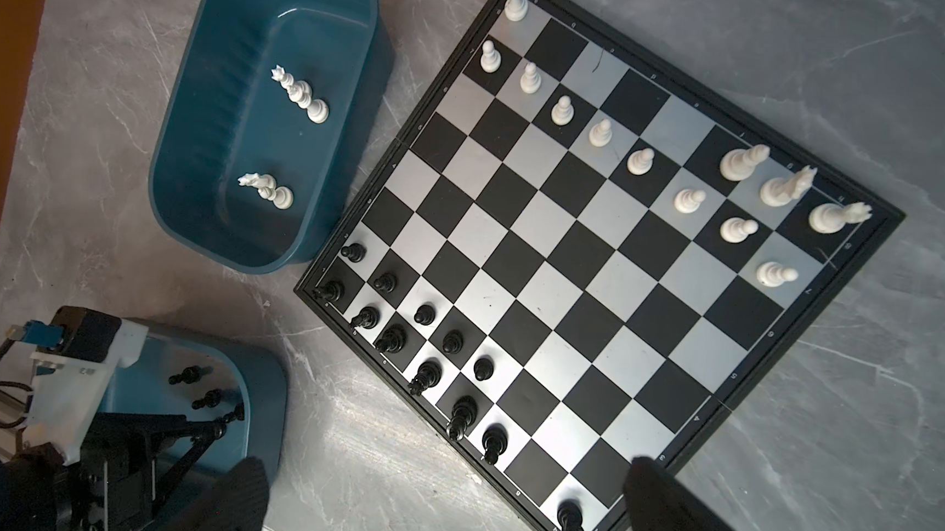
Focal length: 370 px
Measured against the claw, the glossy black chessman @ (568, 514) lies right.
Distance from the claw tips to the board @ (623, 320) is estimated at 222mm.
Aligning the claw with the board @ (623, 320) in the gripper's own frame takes 134mm to the right and 69mm down.
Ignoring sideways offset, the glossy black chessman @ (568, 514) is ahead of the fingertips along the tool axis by 104mm.
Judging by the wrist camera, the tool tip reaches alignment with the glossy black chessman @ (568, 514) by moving down.
